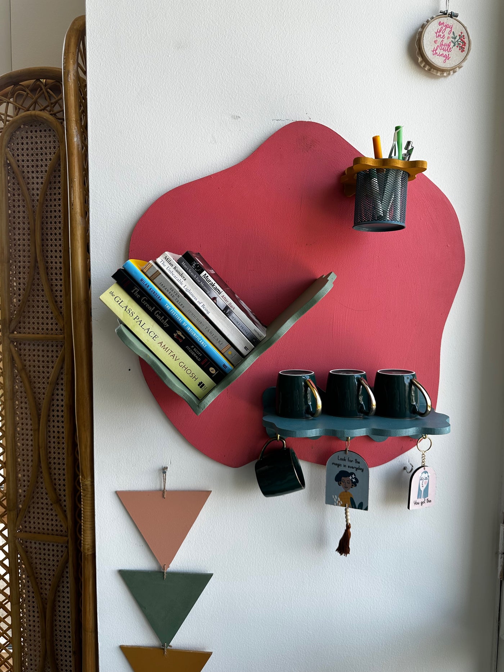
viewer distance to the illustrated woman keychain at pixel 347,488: 0.750 metres
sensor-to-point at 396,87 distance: 0.748 metres
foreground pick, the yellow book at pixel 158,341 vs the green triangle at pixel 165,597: The yellow book
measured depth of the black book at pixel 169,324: 0.662 metres
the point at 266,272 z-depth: 0.756 metres
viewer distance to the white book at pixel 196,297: 0.667 metres
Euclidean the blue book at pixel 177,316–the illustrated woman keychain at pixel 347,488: 0.357 metres
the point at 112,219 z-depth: 0.761 metres
